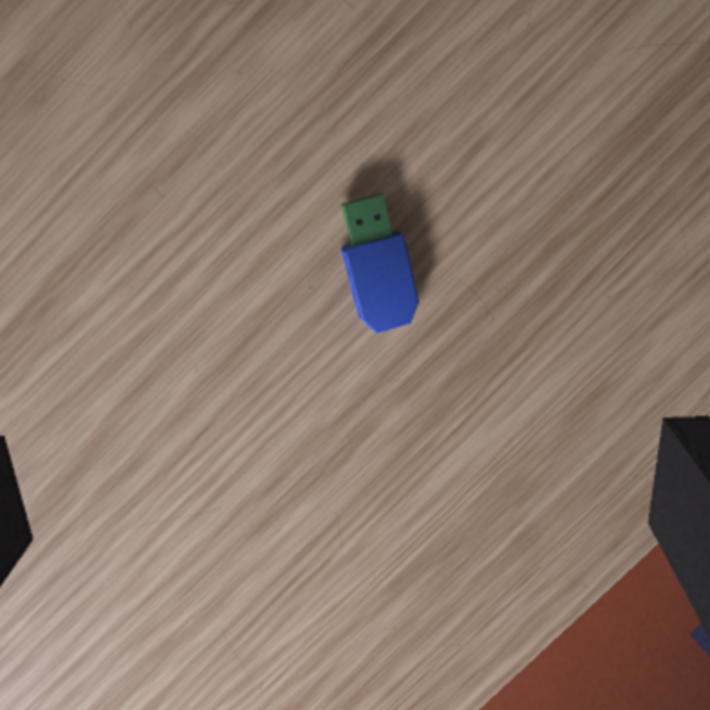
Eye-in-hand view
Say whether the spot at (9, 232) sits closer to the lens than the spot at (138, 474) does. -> yes
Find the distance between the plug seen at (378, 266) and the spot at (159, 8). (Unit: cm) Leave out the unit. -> 8.7
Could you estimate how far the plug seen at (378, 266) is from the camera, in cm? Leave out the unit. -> 19.7
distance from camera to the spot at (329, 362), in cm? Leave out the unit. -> 21.2
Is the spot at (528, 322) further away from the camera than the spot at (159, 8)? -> yes
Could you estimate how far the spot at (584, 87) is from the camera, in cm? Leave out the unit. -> 19.7
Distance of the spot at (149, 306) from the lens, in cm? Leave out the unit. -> 19.7
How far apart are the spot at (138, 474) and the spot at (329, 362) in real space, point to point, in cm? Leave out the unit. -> 6.6
